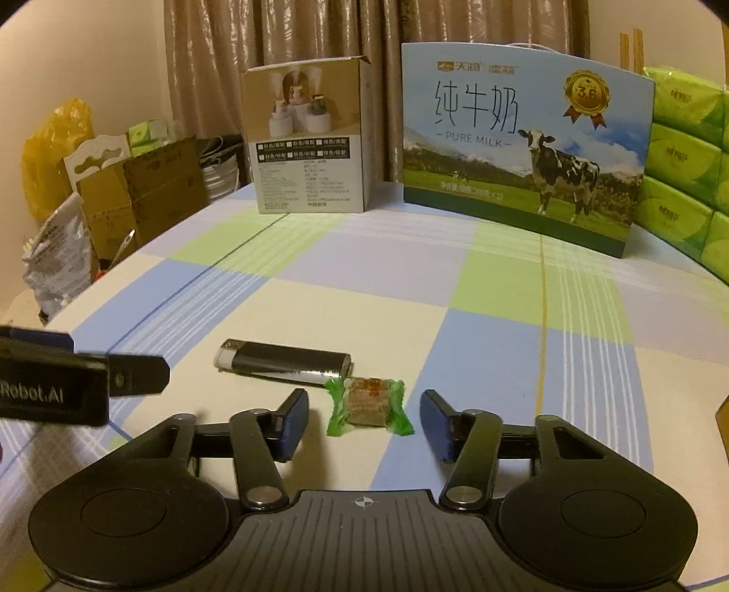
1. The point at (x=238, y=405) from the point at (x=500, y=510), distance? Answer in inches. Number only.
6.2
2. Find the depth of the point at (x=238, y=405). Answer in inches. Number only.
7.0
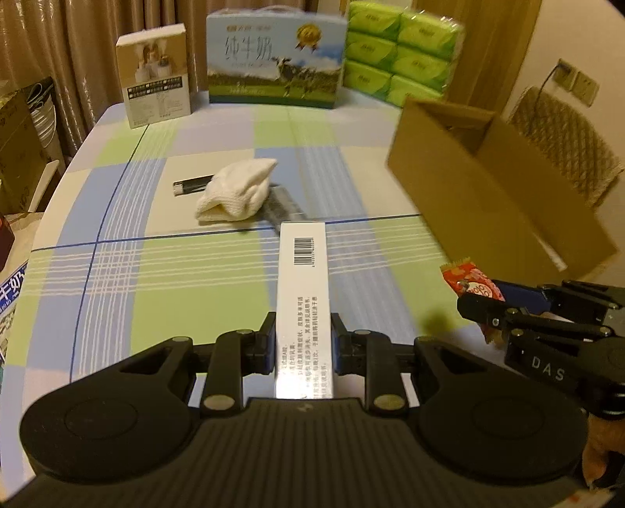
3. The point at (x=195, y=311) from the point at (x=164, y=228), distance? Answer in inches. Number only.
5.0
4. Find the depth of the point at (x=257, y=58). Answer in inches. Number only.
19.2
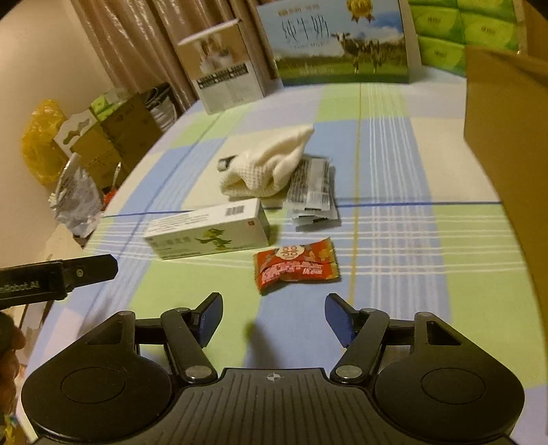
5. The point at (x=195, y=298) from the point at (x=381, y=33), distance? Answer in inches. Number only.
20.1
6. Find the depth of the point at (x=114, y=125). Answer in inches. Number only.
36.0
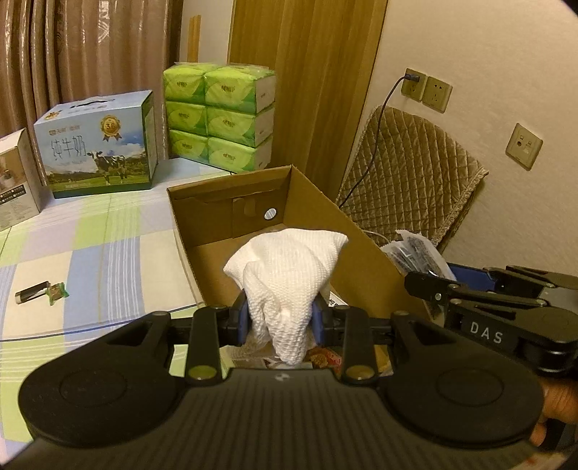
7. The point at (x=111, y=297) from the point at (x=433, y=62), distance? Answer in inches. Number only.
37.6
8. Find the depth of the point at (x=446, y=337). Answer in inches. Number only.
2.8
